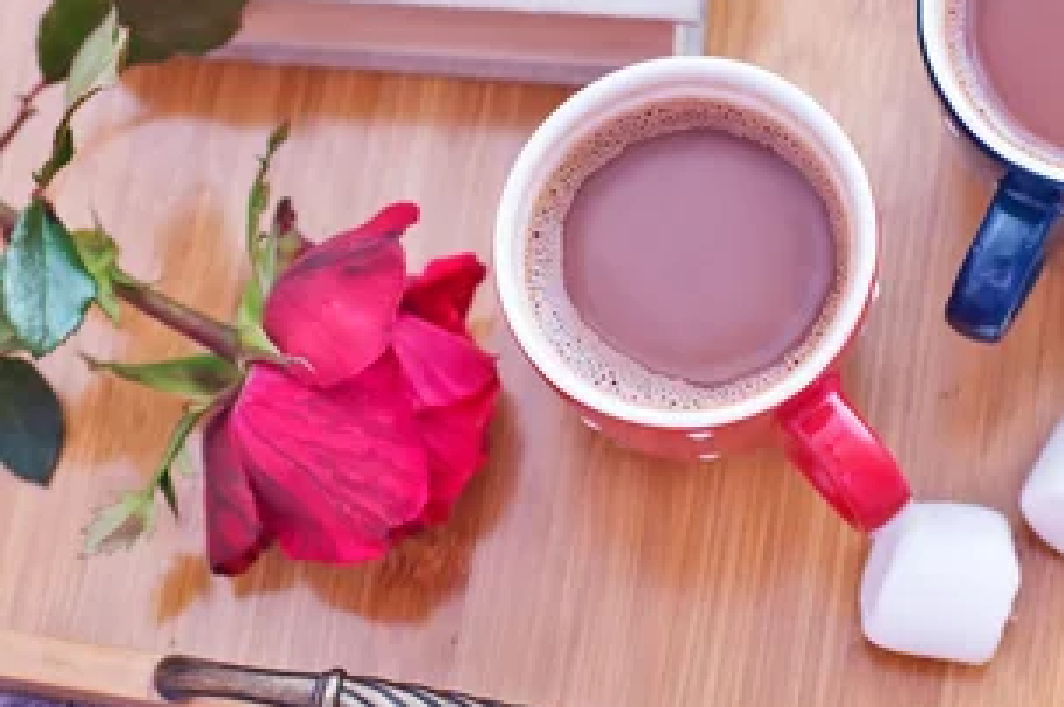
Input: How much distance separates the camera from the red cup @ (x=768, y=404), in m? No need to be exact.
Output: Approximately 0.66 m.
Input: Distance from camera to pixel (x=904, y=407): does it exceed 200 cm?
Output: No
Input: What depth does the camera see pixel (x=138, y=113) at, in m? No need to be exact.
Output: That's 0.76 m.
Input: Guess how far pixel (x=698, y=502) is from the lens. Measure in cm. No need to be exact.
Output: 72 cm, roughly.
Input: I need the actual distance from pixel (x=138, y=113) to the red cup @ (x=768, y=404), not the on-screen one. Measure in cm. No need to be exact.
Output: Close to 18 cm.
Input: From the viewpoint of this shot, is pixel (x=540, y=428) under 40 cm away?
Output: No
